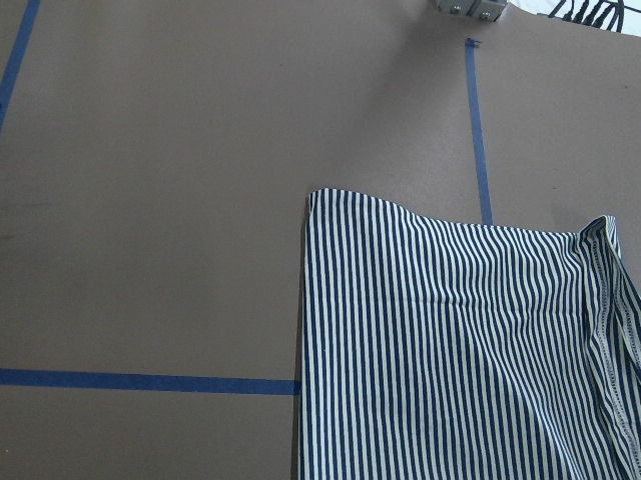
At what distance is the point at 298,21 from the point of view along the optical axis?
17.37 inches

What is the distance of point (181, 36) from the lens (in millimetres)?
409

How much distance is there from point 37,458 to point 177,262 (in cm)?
14.8

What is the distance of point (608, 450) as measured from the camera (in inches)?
13.83

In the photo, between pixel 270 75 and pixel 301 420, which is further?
pixel 270 75

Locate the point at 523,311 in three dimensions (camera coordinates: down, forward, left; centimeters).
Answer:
(5.7, 38.4, -16.7)

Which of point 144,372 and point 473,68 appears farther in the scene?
point 473,68

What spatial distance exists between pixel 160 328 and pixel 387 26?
0.354 m

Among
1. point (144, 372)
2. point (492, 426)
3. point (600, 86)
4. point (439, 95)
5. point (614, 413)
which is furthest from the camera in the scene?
point (600, 86)

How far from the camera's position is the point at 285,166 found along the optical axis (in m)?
0.386

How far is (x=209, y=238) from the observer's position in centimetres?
35.2

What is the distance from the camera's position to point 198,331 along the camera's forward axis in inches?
12.91

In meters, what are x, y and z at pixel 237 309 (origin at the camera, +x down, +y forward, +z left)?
(0.049, 0.338, 0.060)

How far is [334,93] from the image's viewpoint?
16.57 inches

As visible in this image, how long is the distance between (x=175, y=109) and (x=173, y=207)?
0.088 metres

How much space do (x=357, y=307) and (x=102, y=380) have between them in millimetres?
182

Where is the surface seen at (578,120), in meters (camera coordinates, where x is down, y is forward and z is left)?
(-0.124, 0.469, -0.260)

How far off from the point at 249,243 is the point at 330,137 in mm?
121

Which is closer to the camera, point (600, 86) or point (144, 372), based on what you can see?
point (144, 372)

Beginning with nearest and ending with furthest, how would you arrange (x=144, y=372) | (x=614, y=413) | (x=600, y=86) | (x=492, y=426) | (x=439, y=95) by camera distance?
1. (x=144, y=372)
2. (x=492, y=426)
3. (x=614, y=413)
4. (x=439, y=95)
5. (x=600, y=86)

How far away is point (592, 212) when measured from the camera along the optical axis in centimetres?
43.5

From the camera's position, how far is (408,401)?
0.337 meters

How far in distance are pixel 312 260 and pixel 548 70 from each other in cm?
33.5
